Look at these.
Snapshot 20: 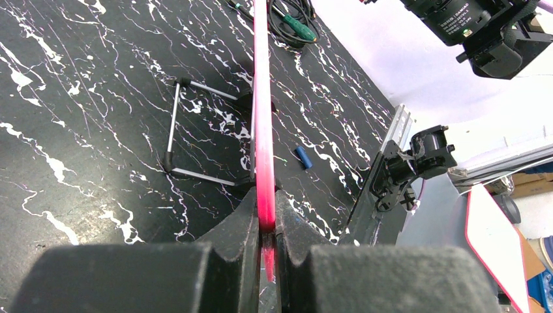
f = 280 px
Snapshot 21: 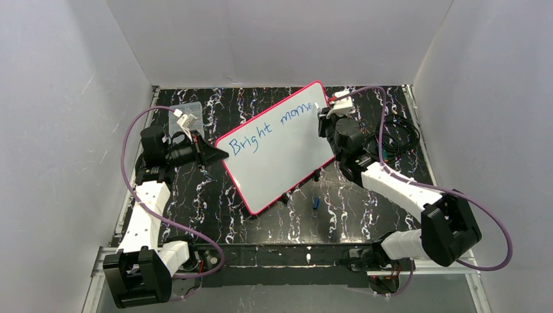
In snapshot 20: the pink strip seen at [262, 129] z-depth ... 9.9 centimeters
